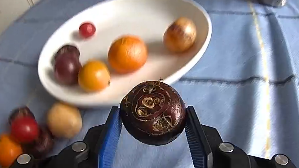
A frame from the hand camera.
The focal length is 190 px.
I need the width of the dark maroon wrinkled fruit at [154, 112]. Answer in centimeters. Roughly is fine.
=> 4 centimeters
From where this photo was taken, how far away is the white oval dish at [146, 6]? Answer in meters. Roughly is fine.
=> 0.35 meters
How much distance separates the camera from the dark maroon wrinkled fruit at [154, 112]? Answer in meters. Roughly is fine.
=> 0.11 meters
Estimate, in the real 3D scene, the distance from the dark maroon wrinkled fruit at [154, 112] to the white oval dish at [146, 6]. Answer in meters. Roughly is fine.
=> 0.27 meters
